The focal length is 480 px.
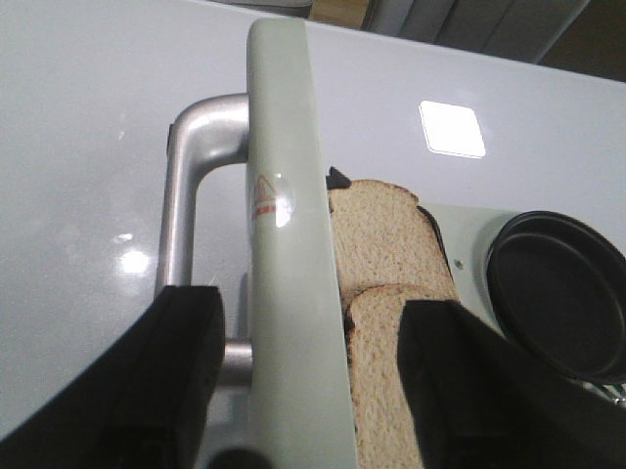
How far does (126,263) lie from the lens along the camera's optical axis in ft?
1.358

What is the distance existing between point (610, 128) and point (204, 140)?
0.729 m

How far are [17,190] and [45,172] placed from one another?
0.092 feet

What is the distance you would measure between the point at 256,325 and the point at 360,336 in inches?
7.23

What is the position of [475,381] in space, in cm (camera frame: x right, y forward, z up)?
(2.8, 8.4, -3.0)

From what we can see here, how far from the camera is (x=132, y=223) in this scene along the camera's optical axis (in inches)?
17.14

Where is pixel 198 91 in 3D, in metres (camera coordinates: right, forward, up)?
(-0.131, 0.543, 0.137)

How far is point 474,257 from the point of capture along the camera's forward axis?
44.8 centimetres

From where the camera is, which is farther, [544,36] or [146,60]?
[544,36]

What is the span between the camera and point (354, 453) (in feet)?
0.503

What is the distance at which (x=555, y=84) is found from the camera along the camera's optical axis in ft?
2.504

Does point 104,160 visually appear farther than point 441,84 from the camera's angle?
No

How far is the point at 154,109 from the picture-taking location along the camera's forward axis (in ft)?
1.677

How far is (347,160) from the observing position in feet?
1.804

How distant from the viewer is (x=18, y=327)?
364 millimetres

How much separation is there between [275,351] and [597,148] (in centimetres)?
69.9

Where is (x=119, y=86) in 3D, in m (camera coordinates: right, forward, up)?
(-0.207, 0.515, 0.135)

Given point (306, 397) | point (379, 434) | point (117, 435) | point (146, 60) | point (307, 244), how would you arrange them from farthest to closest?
1. point (146, 60)
2. point (379, 434)
3. point (307, 244)
4. point (306, 397)
5. point (117, 435)

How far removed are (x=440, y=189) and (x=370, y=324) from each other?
26.5cm

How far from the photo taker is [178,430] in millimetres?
75

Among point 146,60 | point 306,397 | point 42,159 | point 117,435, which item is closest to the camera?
point 117,435

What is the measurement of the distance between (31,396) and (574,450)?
0.379 meters

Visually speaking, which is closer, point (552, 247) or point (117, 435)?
point (117, 435)
